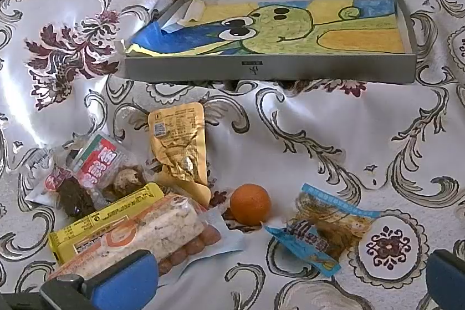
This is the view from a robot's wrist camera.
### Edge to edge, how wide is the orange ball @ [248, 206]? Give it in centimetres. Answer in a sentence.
The orange ball @ [248, 206] is approximately 3.5 cm in width.

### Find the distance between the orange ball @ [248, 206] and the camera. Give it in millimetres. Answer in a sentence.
Seen from the camera, the orange ball @ [248, 206] lies at a depth of 341 mm.

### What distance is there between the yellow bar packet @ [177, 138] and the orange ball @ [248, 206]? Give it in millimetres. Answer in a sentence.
The yellow bar packet @ [177, 138] and the orange ball @ [248, 206] are 105 mm apart.

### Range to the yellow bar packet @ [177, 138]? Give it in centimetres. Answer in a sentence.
From the viewpoint of this photo, the yellow bar packet @ [177, 138] is 38.8 cm away.

